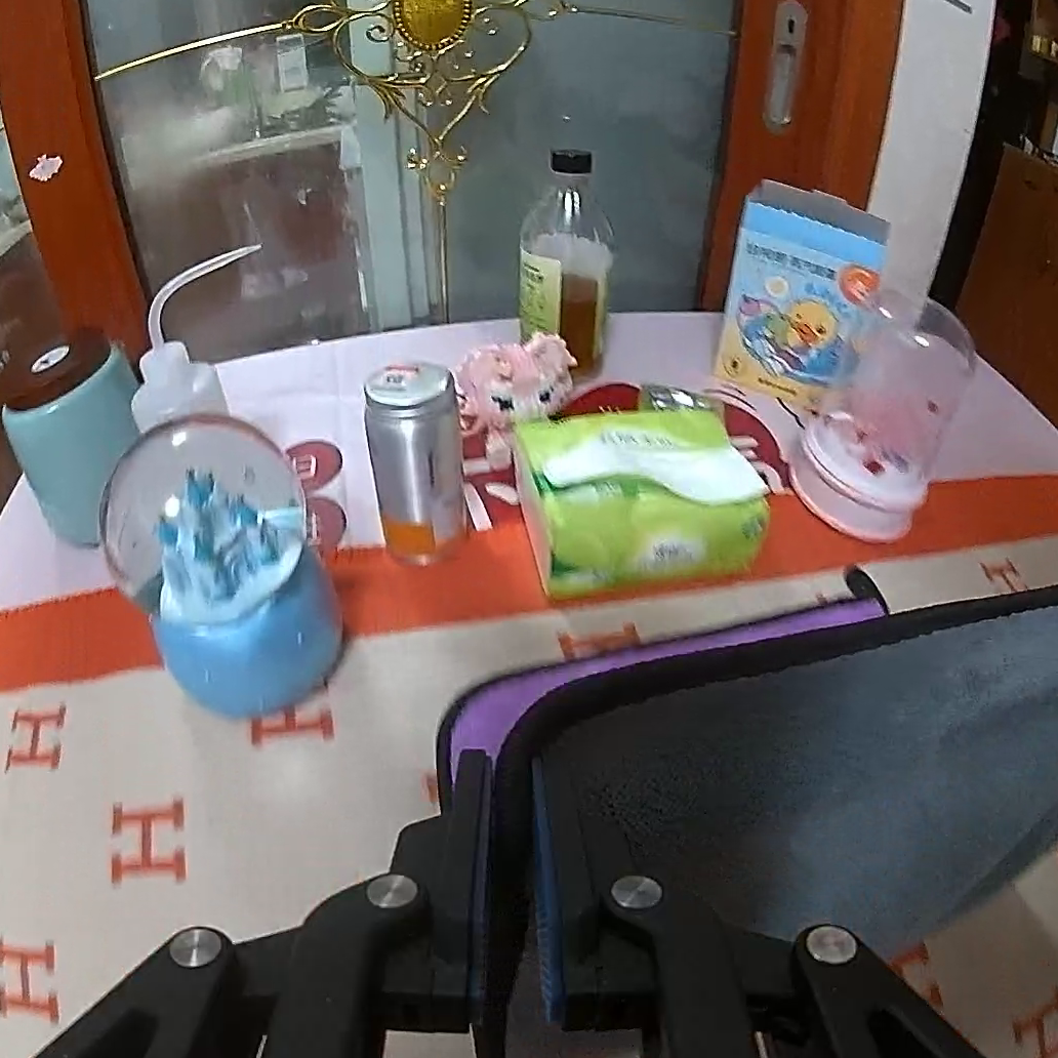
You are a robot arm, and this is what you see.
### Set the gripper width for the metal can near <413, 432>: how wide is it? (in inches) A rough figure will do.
About 2in, judging by the image.

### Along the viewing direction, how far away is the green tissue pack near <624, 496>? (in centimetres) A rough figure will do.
The depth is 33cm.

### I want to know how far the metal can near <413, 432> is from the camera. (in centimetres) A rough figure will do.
About 32cm.

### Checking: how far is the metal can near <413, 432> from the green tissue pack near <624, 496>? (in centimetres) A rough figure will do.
Close to 12cm.

